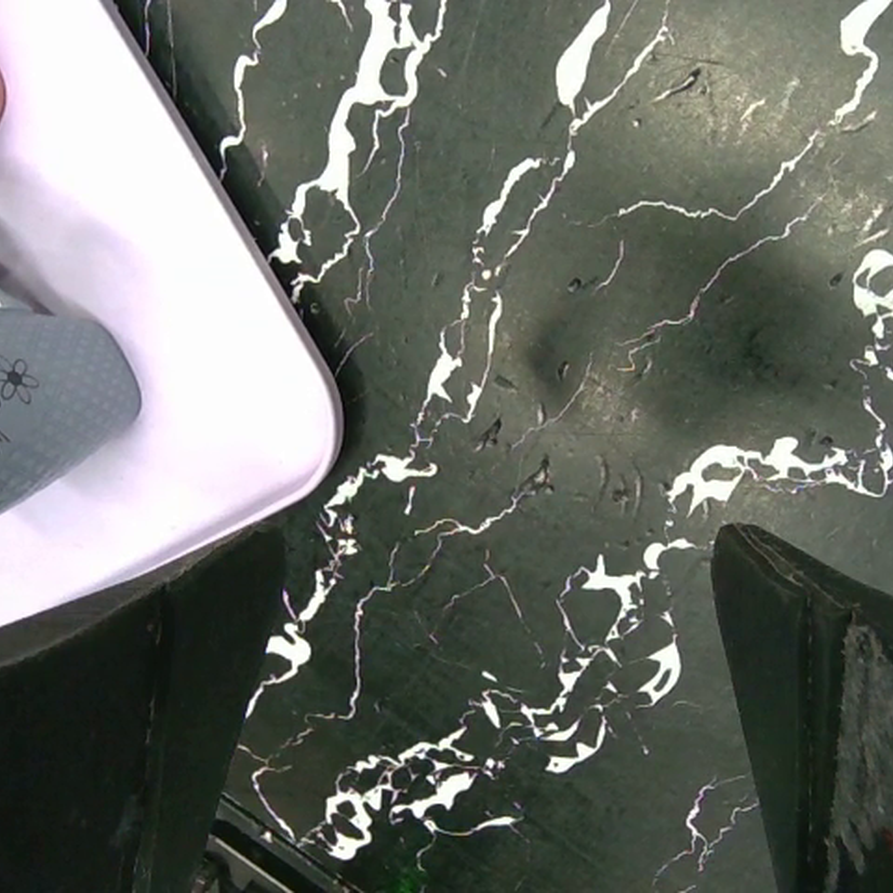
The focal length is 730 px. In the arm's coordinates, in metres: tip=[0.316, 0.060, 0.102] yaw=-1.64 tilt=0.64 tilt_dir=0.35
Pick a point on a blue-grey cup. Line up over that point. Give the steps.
Blue-grey cup: pixel (38, 386)
Spot straight below the gripper: (584, 424)
Gap right in the image ≈ -0.160 m
Gap up in the image ≈ 0.013 m
Image right, in the arm's axes = (cos(yaw), sin(yaw)) = (cos(-1.64), sin(-1.64)) = (-0.069, -0.998)
Image up, in the arm's axes = (-sin(yaw), cos(yaw)) = (0.998, -0.069)
Move = gap right × image right + gap up × image up = -0.160 × (-0.069, -0.998) + 0.013 × (0.998, -0.069) = (0.024, 0.159) m
Goal = tip + move = (0.316, 0.060) + (0.024, 0.159) = (0.340, 0.219) m
Distance to move = √(0.024² + 0.159²) = 0.161 m
Lined up to begin with (within 0.02 m)? 0.161 ≥ 0.02, so no
